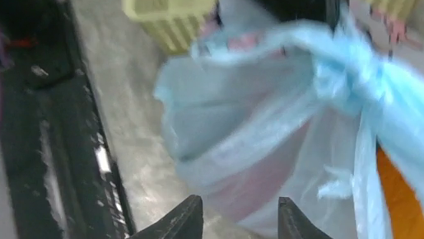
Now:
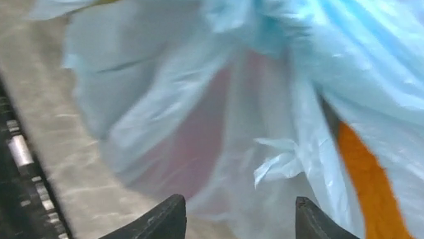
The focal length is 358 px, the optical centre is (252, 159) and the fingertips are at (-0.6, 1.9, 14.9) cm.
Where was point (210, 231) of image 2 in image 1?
out of view
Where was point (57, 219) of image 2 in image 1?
[123, 221]
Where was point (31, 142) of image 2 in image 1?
[111, 154]
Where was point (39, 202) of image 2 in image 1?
[113, 203]
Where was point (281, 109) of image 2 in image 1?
[346, 151]
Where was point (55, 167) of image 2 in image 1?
[129, 177]
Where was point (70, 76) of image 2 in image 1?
[155, 104]
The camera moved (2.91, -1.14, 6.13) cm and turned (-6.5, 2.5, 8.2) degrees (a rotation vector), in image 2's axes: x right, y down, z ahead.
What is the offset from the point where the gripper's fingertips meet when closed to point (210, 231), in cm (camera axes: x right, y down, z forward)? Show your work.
In image 1: out of view, so can't triangulate
Estimated depth: about 29.8 cm
Right of the camera = (x - centre x) * depth / focal length = (210 - 252) * 29.8 / 358 = -3.5 cm
Down from the camera = (y - centre y) * depth / focal length = (231 - 159) * 29.8 / 358 = 6.0 cm
From the fingertips = (right, down, depth) - fingertips = (-3.5, 6.0, 29.8) - (-0.6, 1.9, 14.9) = (-2.9, 4.1, 14.9) cm
Would closing now pinch that exact spot? no
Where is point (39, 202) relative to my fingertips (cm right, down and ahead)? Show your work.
In image 1: (113, 203)
Lens distortion: small
Without the rotation = (113, 203) rotated by (6.5, -2.5, -8.2) degrees = (101, 183)
Disparity in x = 101 - 39 = 62 px
Pixels from centre = 101 - 252 = -151 px
Depth = (focal length * move right - pixels from centre * move ahead) / disparity = (358 * 2.91 - (-151) * 6.13) / 62 = (1041.78 - (-925.63)) / 62 = 1967.41 / 62 = 31.7 cm
Right of the camera: about -19.0 cm
Down from the camera: about 3.9 cm
From the fingertips = (right, down, depth) - fingertips = (-19.0, 3.9, 31.7) - (-0.6, 1.9, 14.9) = (-18.4, 2.0, 16.8) cm
Would closing now pinch that exact spot? no
